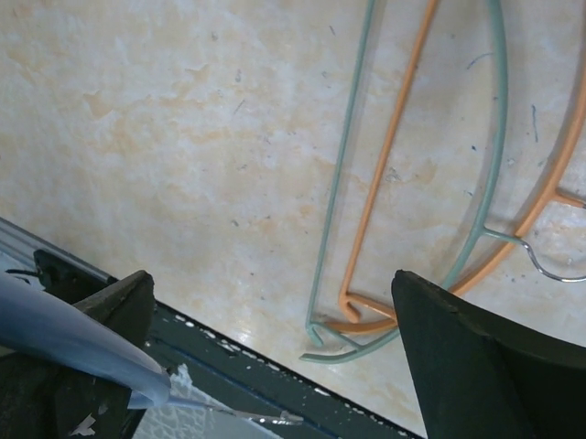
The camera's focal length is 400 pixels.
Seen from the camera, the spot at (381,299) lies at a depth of 0.37 meters.
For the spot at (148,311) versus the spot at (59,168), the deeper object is the spot at (59,168).
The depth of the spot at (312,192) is 0.35 meters.
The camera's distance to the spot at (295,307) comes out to 0.42 meters.
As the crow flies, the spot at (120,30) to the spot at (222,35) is 0.12 meters.
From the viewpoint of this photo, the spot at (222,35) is 0.33 meters away.
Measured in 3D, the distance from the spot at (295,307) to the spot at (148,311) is 0.29 meters.
